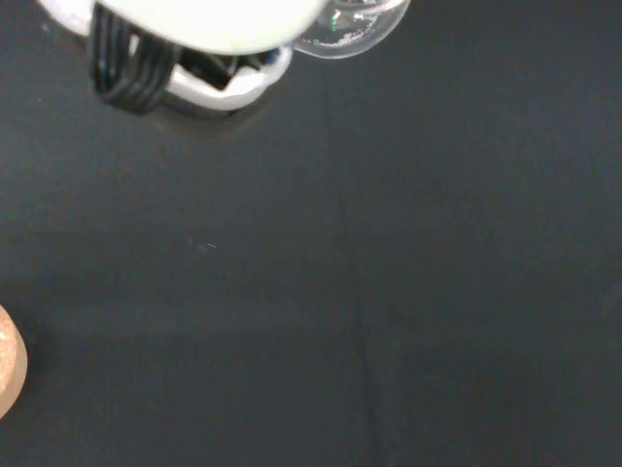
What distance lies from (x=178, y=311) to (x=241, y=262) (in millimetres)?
53

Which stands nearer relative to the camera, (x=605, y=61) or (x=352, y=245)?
(x=352, y=245)

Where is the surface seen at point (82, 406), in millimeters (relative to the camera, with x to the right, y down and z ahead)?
(-131, 97, 338)

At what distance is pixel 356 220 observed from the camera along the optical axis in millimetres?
433

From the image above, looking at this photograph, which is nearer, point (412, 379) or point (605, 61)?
point (412, 379)

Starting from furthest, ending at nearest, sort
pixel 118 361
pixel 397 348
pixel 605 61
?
pixel 605 61
pixel 397 348
pixel 118 361

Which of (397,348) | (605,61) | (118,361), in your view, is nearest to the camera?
(118,361)

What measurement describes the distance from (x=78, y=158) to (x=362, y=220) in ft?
0.661

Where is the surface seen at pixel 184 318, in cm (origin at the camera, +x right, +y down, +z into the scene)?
(-8.1, 5.3, 37.2)

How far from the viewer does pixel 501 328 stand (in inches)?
16.56

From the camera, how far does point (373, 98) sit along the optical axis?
0.490m

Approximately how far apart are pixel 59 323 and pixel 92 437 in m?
0.070

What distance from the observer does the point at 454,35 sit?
21.47 inches

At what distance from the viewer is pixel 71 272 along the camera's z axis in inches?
14.55

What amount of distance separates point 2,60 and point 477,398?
0.404 meters

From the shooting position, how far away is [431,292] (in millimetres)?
421

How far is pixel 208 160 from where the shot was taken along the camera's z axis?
42.7cm

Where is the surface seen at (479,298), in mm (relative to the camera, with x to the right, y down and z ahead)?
(119, 46, 428)

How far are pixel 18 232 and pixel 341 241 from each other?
0.688 feet

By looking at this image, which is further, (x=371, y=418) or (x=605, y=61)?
(x=605, y=61)

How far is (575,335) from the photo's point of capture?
432mm

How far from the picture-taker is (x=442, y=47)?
535mm

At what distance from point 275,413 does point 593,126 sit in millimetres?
380
